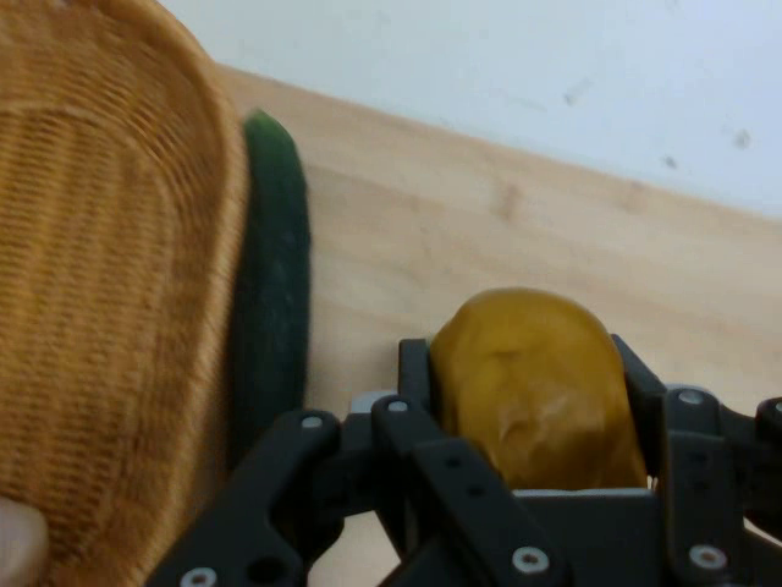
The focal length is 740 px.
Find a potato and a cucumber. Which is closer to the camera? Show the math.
Potato: at (532, 387), depth ≈ 15.4 cm
Cucumber: at (270, 318), depth ≈ 33.3 cm
Compare the depths: 15.4 < 33.3
Closer: potato
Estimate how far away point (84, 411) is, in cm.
34.6
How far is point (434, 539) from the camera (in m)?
0.107
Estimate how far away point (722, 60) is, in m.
0.421
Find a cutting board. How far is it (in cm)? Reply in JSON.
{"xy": [490, 231], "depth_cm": 38.5}
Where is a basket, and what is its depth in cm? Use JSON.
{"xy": [98, 295], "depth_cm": 36.2}
